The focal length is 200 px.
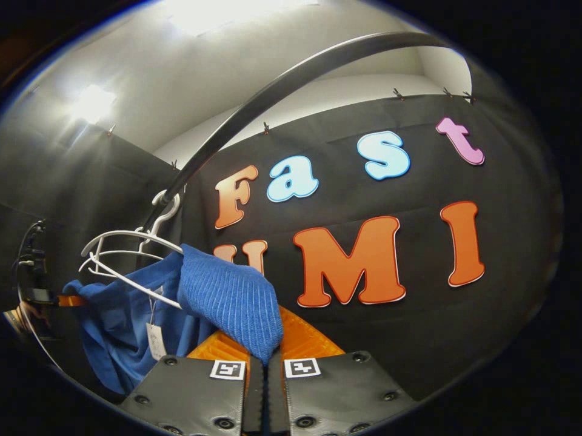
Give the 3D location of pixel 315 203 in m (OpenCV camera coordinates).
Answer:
(0.100, -0.067, 0.773)

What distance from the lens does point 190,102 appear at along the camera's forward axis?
1644 mm

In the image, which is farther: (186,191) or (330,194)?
(186,191)

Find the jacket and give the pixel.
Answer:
(229, 302)

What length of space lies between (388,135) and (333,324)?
874 millimetres

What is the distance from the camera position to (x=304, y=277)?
2.289ft

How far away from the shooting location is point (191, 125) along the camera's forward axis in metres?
1.997

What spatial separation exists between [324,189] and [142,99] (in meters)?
2.311

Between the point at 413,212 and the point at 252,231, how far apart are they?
0.680m

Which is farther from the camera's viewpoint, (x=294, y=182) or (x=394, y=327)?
(x=294, y=182)

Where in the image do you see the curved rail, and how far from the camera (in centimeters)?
[286,82], 11.3 centimeters

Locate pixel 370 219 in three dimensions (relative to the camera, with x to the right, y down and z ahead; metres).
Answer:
(0.282, 0.005, 0.649)

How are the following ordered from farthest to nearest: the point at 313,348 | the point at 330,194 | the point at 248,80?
1. the point at 248,80
2. the point at 330,194
3. the point at 313,348

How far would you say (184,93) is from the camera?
1490 mm

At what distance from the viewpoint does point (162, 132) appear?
1911mm

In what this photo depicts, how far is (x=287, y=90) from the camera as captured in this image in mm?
121

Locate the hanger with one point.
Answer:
[125, 254]

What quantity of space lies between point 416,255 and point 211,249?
0.951 m

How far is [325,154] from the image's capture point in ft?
2.712

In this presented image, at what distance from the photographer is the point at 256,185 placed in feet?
3.117
